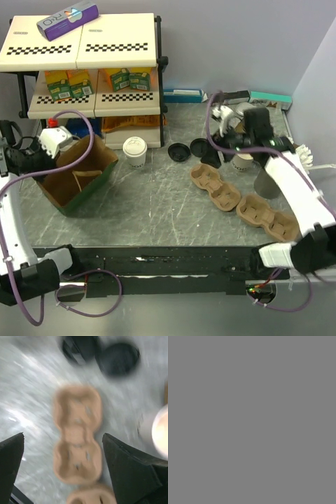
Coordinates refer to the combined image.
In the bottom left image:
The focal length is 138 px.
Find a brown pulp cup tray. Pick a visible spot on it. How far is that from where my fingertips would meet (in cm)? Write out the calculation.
Where the fingertips would meet: at (63, 436), depth ≈ 14.9 cm
Brown pulp cup tray: at (76, 434), depth ≈ 29.8 cm
Ahead = object depth - fingertip depth = 29.8 - 14.9 = 14.9 cm
Right of the fingertips ≈ 2.3 cm
Down from the fingertips ≈ 1.5 cm
Total distance = sqrt(ahead^2 + right^2 + down^2) = sqrt(14.9^2 + 2.3^2 + 1.5^2) = 15.2 cm
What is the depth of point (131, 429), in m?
0.318
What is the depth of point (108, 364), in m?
0.315
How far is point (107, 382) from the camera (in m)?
0.322
